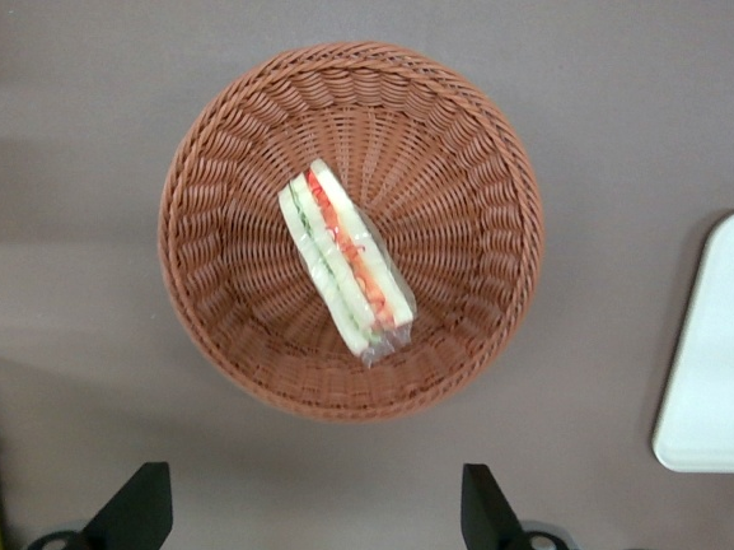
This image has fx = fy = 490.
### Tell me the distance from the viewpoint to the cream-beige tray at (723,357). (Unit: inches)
18.4 in

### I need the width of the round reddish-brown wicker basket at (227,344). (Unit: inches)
11.3 in

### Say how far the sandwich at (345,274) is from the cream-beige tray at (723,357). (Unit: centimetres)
38.7 cm

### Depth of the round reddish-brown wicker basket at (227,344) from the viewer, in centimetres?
41.6 cm

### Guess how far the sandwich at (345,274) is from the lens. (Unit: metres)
0.336 m

